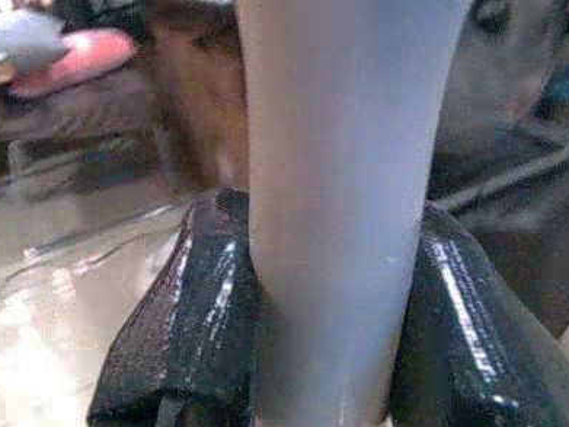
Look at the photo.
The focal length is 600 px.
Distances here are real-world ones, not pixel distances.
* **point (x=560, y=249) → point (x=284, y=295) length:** 38.7 inches
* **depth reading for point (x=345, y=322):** 2.8 inches
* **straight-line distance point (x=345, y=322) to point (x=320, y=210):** 0.6 inches
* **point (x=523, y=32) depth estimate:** 35.7 inches
